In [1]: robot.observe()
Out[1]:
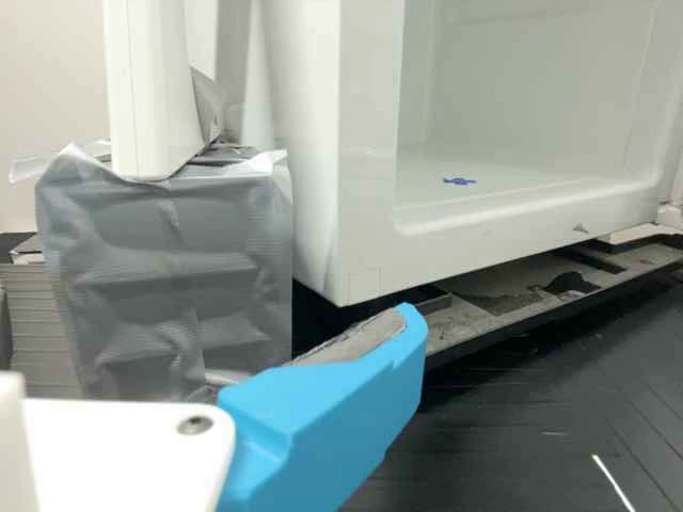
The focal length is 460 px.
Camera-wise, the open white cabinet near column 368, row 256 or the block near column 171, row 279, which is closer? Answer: the block
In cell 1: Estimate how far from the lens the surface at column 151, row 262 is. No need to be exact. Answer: about 8 in
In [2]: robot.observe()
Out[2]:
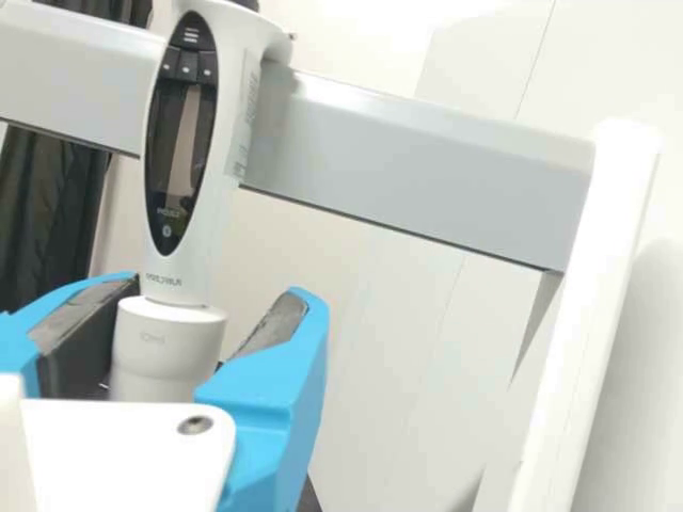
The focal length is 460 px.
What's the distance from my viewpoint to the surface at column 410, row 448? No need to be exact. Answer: about 13 in
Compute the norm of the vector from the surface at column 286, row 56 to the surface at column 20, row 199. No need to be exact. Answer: about 43 in
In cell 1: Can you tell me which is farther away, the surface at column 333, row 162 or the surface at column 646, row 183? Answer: the surface at column 646, row 183
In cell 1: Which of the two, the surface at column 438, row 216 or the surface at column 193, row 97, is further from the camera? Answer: the surface at column 438, row 216
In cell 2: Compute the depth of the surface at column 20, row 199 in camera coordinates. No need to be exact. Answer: about 41 in
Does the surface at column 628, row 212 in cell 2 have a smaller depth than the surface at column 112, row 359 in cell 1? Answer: yes
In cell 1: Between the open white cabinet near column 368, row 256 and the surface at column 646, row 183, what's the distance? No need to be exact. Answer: about 10 in
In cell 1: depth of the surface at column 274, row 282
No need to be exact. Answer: about 8 in
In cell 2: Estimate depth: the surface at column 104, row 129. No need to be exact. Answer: about 7 in
